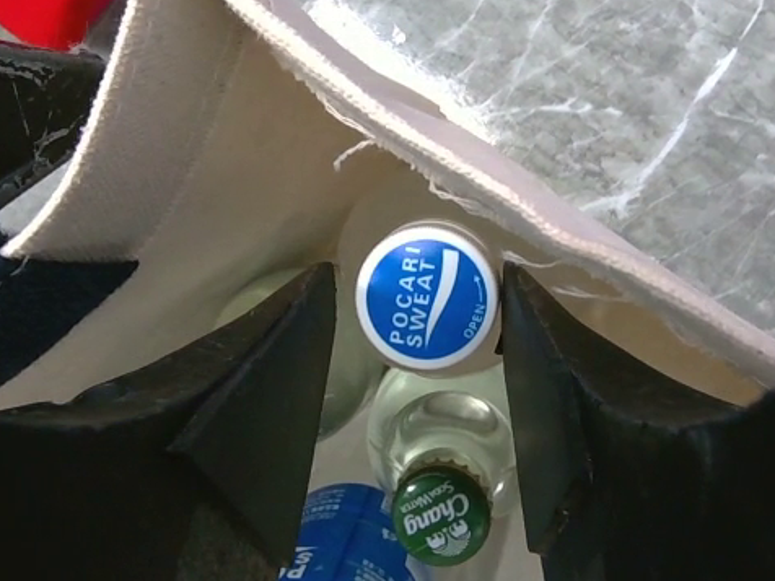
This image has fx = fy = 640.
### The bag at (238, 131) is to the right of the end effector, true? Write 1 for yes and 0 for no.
0

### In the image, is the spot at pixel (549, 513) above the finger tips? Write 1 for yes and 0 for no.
0

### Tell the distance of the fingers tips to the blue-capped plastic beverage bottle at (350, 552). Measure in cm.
roughly 10.9 centimeters

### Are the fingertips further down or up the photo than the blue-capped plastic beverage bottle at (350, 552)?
up

